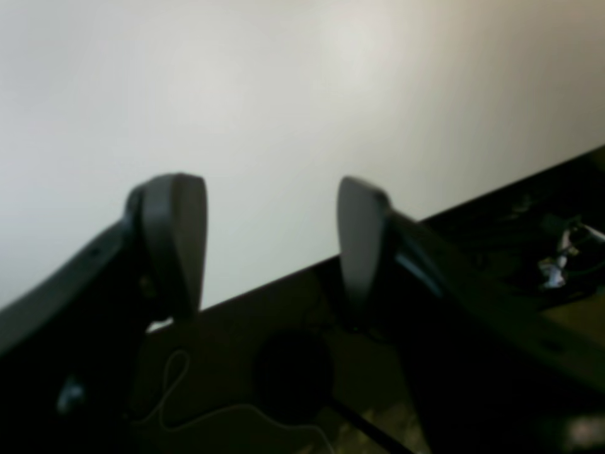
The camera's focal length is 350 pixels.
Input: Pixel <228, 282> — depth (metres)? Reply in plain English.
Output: The depth is 0.208 m.
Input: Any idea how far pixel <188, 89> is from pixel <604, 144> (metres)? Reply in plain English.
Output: About 0.400 m, straight-line.
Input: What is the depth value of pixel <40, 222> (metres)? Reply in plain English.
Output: About 0.177 m from the camera.
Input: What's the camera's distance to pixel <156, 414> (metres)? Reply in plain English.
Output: It's 0.798 m away.
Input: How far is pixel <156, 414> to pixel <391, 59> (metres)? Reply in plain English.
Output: It comes to 0.885 m.
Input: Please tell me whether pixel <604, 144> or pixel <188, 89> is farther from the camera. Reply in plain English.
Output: Pixel <604, 144> is farther.
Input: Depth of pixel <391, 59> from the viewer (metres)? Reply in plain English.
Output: 0.289 m from the camera.
